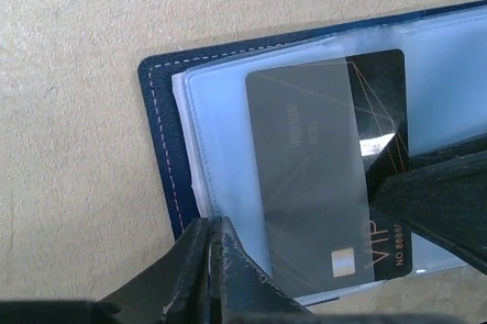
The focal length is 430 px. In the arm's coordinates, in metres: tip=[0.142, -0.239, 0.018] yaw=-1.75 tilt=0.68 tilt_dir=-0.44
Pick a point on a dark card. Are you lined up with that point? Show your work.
Dark card: pixel (314, 146)
Going straight down, the gripper lands at: (207, 220)
Gap right in the image ≈ 0.035 m
Gap up in the image ≈ 0.028 m
Image right, in the arm's axes = (cos(yaw), sin(yaw)) = (cos(-1.75), sin(-1.75)) = (-0.178, -0.984)
Image up, in the arm's axes = (-sin(yaw), cos(yaw)) = (0.984, -0.178)
Move = gap right × image right + gap up × image up = 0.035 × (-0.178, -0.984) + 0.028 × (0.984, -0.178) = (0.021, -0.039) m
Goal = tip + move = (0.142, -0.239) + (0.021, -0.039) = (0.163, -0.278) m
Distance to move = √(0.021² + (-0.039)²) = 0.044 m
Lined up (within 0.02 m)? 0.044 ≥ 0.02, so no
